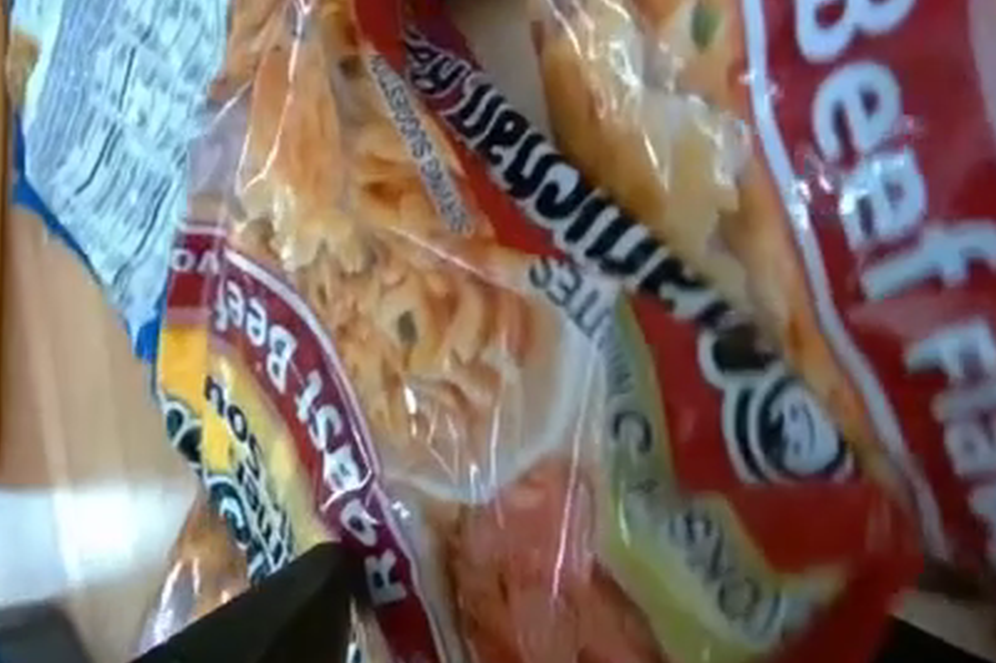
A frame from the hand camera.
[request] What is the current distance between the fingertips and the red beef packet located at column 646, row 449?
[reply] about 37 millimetres
